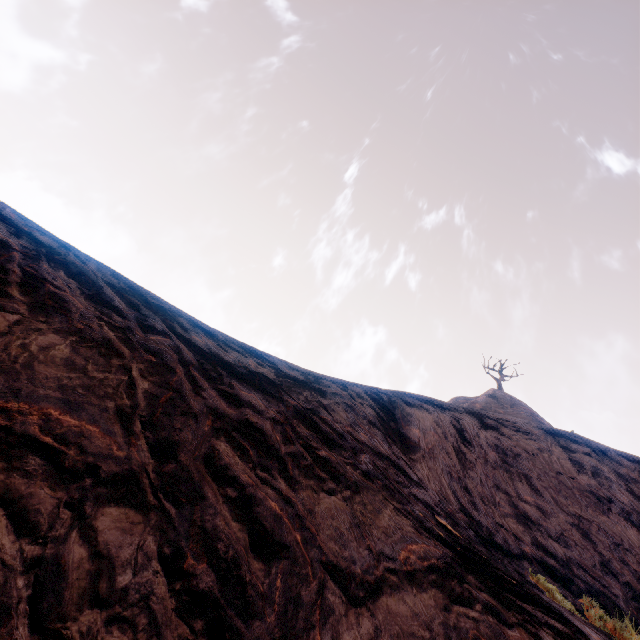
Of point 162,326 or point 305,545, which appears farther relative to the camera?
point 162,326

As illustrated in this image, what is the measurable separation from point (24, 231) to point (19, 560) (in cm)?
331

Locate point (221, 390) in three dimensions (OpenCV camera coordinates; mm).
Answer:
(-1045, 748, 3395)

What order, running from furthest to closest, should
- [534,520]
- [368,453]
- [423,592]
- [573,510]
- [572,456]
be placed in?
[572,456] > [573,510] > [534,520] > [368,453] > [423,592]

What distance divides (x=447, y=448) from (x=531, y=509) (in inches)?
97.6

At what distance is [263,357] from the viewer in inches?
228

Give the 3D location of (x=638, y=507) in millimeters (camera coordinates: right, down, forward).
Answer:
(9292, 5470, 9336)

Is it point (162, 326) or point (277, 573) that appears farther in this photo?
point (162, 326)

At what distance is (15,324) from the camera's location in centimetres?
213

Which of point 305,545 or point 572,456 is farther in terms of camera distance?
point 572,456

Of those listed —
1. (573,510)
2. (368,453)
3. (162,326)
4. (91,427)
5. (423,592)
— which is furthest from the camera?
(573,510)

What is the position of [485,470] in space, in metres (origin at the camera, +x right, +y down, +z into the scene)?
(4.23, 3.84, 8.17)

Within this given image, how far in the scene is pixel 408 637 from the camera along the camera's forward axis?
212 centimetres

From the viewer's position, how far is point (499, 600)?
278 cm

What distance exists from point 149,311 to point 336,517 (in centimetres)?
301

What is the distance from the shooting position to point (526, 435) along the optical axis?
10.6 meters

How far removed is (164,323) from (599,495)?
12007 millimetres

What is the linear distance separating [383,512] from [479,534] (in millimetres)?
3753

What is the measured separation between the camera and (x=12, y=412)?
1.66 meters

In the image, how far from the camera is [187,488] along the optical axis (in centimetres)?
208

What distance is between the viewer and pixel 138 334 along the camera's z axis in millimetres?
3119

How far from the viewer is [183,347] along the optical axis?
3609 millimetres

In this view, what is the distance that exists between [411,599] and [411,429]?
500cm
